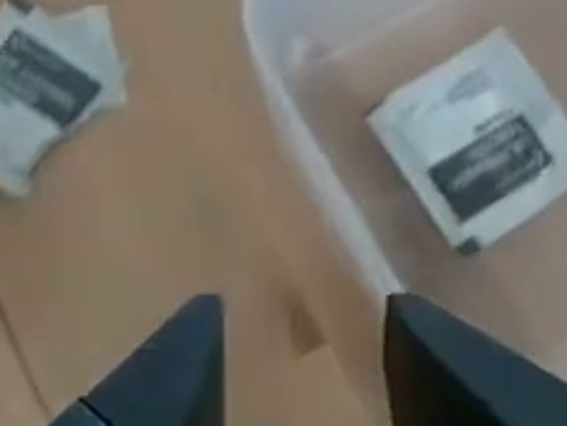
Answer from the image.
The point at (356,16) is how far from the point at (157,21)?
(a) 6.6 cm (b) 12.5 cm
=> (a) 6.6 cm
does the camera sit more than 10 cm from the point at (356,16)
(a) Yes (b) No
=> (a) Yes
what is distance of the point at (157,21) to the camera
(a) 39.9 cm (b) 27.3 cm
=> (b) 27.3 cm
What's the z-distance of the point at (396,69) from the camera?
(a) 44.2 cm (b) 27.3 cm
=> (b) 27.3 cm
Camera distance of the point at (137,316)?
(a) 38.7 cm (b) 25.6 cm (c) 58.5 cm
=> (b) 25.6 cm
